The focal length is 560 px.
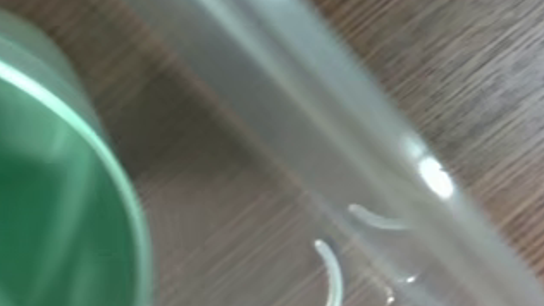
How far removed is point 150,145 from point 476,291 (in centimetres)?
12.8

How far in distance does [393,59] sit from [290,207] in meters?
0.055

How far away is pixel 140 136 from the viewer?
159mm

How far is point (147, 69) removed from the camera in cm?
15.5

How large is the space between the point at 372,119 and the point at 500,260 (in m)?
0.074

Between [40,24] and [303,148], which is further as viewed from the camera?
[303,148]

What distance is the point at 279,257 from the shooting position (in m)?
0.181

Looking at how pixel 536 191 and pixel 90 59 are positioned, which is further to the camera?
pixel 536 191

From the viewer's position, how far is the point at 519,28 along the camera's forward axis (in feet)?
0.607

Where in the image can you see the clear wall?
(343, 119)

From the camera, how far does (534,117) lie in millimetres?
195

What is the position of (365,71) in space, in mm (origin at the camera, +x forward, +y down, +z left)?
(174, -25, -28)

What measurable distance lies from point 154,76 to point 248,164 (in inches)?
1.54

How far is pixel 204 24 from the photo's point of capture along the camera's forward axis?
0.157 m

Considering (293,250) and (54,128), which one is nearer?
(54,128)

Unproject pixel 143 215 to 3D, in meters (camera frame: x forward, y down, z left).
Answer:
(0.165, 0.019, 0.039)

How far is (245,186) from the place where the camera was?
172mm

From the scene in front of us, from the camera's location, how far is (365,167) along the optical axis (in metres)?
0.182
